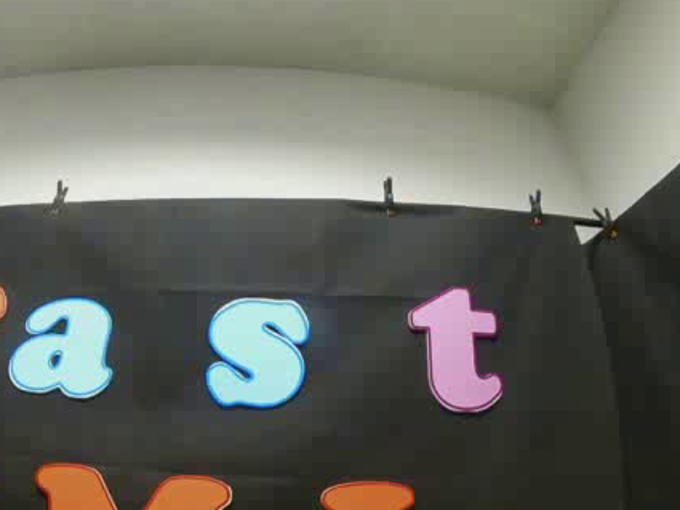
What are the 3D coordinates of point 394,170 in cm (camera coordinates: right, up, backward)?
(21.5, 37.6, -195.6)

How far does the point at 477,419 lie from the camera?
830mm

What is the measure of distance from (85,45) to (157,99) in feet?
1.591

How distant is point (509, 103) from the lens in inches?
98.55

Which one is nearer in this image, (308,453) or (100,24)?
(308,453)

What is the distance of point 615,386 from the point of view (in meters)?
0.920

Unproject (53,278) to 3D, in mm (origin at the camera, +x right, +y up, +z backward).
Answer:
(-532, -33, -850)

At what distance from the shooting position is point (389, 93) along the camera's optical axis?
227.3cm

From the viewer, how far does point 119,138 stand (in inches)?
69.51

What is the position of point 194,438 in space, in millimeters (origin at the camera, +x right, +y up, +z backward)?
(-224, -322, -721)

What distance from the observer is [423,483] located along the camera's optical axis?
2.433 ft

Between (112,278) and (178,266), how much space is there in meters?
0.126

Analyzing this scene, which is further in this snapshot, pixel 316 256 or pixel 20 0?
pixel 20 0

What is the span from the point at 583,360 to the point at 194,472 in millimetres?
771

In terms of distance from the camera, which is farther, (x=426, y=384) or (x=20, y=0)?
(x=20, y=0)

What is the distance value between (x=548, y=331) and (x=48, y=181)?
163.0cm

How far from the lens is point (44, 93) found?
1840 mm

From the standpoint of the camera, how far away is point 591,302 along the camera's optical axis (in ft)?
3.313

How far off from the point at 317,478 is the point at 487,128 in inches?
80.50

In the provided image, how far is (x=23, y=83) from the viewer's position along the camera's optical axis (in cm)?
185.3

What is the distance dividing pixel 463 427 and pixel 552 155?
1.930 m
